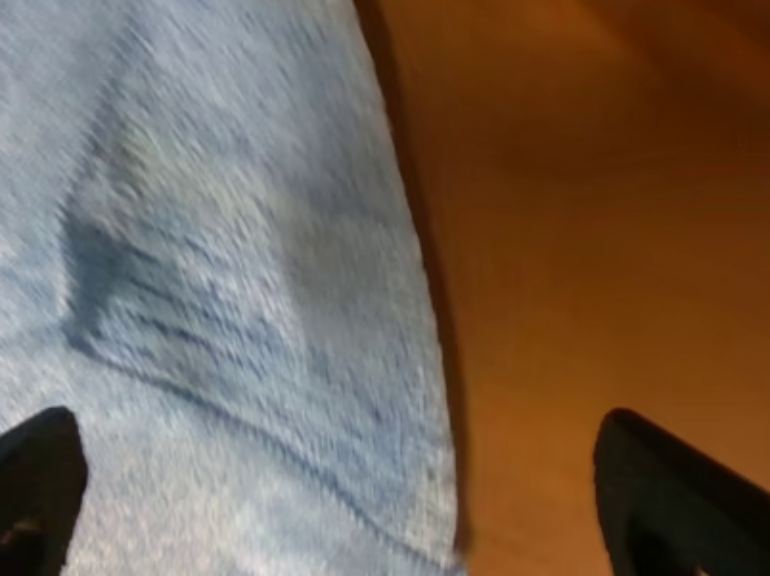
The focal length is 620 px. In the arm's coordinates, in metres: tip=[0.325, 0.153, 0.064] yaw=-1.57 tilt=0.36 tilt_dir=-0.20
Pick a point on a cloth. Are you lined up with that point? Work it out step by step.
Cloth: pixel (64, 209)
Spot straight below the gripper: (310, 335)
Error right in the image ≈ -0.065 m
Error up in the image ≈ 0.034 m
Image right, in the arm's axes = (cos(yaw), sin(yaw)) = (cos(-1.57), sin(-1.57)) = (0.001, -1.000)
Image up, in the arm's axes = (-sin(yaw), cos(yaw)) = (1.000, 0.001)
Move = error right × image right + error up × image up = -0.065 × (0.001, -1.000) + 0.034 × (1.000, 0.001) = (0.034, 0.065) m
Target = tip + move = (0.325, 0.153) + (0.034, 0.065) = (0.359, 0.218) m
Distance to move = √(0.034² + 0.065²) = 0.073 m
Lined up (within 0.02 m)? 0.073 ≥ 0.02, so no
